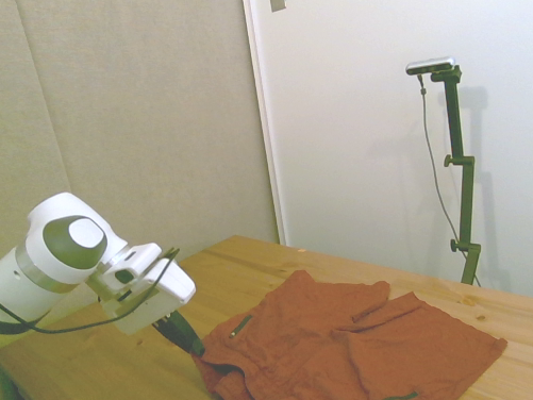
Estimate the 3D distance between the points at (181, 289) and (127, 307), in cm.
13.4
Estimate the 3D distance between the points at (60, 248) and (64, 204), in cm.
11.1
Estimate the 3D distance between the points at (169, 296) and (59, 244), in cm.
17.7
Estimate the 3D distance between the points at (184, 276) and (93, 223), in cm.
15.6
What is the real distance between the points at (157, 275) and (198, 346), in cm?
16.9
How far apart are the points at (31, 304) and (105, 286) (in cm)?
10.7
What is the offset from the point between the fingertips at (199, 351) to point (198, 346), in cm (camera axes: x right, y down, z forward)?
0.0, -1.2, -0.8
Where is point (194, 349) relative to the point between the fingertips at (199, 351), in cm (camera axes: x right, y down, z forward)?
-0.5, -1.0, -1.8
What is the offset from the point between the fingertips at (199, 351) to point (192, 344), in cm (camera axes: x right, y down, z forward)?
-0.9, -1.9, -1.7
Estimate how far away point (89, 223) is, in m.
0.608
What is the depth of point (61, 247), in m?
0.543
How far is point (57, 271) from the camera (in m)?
0.543
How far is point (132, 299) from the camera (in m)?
0.684
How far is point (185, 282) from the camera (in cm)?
65.1
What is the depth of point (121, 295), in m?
0.664
